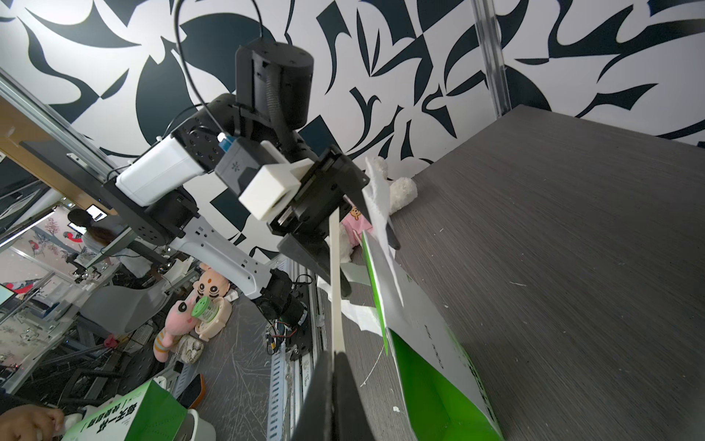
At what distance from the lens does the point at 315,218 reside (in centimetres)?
24.4

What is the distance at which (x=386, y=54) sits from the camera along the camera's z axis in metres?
0.65

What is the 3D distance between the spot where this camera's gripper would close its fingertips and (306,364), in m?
0.50

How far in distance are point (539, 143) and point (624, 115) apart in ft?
0.43

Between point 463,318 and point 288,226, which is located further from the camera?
point 463,318

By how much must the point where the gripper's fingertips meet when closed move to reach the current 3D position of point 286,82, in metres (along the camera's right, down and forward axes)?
(-0.050, -0.171, 0.132)

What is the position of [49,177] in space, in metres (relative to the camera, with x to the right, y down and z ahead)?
(-0.824, -0.119, 0.698)

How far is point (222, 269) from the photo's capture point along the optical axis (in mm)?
505

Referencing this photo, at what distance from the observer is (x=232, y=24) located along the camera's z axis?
0.56 m

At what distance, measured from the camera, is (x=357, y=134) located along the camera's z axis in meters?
0.74

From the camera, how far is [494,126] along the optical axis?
2.290 feet

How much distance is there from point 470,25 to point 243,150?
77.4cm

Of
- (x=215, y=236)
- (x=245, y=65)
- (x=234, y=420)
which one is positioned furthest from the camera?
(x=234, y=420)

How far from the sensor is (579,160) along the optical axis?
0.48m

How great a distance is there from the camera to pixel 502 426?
12.12 inches

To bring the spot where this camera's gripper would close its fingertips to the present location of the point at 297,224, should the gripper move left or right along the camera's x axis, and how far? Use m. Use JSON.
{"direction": "left", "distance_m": 0.042}

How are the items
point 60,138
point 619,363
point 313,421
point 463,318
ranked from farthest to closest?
point 60,138 → point 463,318 → point 619,363 → point 313,421

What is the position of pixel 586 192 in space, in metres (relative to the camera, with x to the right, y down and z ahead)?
(0.439, -0.049, 0.437)

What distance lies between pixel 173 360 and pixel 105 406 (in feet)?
1.03

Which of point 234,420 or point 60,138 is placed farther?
point 60,138

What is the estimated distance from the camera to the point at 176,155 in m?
0.35

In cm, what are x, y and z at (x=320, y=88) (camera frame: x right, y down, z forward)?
(-5.3, -33.5, 66.2)

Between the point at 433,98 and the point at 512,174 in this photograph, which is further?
the point at 433,98

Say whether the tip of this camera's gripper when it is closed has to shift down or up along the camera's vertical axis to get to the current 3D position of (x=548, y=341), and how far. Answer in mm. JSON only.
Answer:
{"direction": "down", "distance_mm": 101}

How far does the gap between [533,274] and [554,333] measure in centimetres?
9.1

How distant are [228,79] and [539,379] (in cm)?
80.2

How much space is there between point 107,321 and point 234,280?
1499 mm
